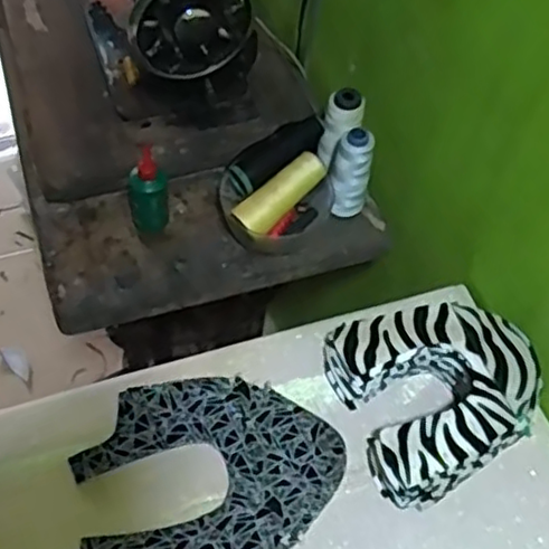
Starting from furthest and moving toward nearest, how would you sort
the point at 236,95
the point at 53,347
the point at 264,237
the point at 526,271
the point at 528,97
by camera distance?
the point at 53,347 → the point at 236,95 → the point at 264,237 → the point at 526,271 → the point at 528,97

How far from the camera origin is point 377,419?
70.7 centimetres

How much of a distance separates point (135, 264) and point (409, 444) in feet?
1.131

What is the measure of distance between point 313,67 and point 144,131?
0.285 meters

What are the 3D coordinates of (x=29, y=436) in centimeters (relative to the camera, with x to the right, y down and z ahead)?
(-22.9, 15.2, 65.4)

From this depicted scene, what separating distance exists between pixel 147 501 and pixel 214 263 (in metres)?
0.274

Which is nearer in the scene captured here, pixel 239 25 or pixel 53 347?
pixel 239 25

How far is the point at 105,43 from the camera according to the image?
3.151 ft

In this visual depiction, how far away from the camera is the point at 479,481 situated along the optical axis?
0.677 meters

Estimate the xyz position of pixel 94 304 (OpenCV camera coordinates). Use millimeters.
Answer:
(-193, 32, 754)

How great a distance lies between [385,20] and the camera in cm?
85.5

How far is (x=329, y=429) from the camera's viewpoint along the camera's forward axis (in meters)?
0.679

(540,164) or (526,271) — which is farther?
(526,271)

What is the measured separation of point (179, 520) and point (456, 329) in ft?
0.992

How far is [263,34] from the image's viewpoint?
3.172ft

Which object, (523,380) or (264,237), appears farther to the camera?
(264,237)

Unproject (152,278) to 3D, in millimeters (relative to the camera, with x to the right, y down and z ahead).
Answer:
(-135, 5, 782)

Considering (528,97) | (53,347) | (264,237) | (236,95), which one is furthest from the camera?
(53,347)

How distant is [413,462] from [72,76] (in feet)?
2.111

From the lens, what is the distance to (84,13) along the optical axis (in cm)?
100.4

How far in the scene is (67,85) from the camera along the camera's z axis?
918 mm

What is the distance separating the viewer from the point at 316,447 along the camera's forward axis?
26.16 inches

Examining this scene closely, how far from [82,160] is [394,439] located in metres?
0.456
